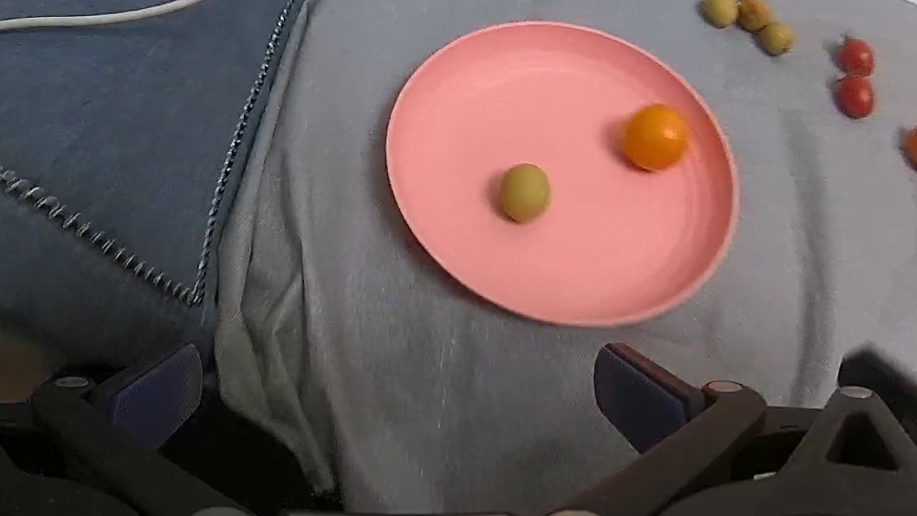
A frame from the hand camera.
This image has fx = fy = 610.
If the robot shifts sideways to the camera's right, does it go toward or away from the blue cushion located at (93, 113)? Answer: away from
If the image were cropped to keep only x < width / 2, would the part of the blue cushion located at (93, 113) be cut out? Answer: no
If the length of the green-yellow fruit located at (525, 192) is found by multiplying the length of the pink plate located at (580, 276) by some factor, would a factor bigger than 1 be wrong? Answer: yes
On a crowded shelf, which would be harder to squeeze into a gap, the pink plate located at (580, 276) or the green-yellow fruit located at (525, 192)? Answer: the pink plate
